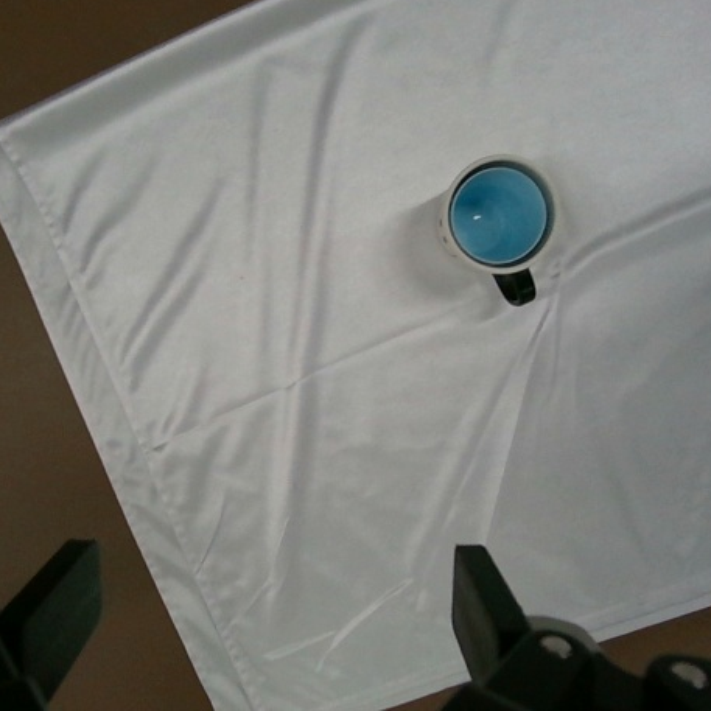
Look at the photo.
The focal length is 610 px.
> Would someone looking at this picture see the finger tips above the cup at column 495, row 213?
No.
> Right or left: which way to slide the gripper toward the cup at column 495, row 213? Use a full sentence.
Relative to my fingers, the cup at column 495, row 213 is on my right.
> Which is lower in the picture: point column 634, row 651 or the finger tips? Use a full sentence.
Point column 634, row 651 is lower in the picture.
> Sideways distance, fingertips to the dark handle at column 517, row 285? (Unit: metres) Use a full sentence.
The left/right displacement of the dark handle at column 517, row 285 relative to the tool tip is 0.177 metres right.
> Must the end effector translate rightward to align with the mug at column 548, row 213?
yes
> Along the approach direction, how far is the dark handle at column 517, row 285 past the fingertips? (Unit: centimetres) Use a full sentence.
Along where the gripper points, the separation between its tips and the dark handle at column 517, row 285 is 34.6 centimetres.
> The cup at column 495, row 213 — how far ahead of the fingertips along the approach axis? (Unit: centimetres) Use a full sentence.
The remaining forward travel before the fingers are even with the cup at column 495, row 213 is 34.2 centimetres.
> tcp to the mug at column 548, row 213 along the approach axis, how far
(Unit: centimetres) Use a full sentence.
Moving straight along its axis, the tool tip reaches the level of the mug at column 548, row 213 after 33.3 centimetres.
